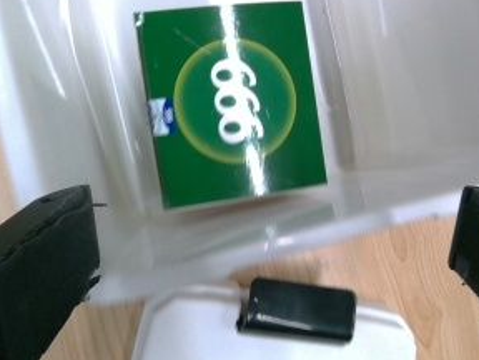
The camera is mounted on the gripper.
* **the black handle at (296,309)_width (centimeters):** 3
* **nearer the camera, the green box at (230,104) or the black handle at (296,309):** green box
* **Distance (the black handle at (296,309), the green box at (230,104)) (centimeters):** 12
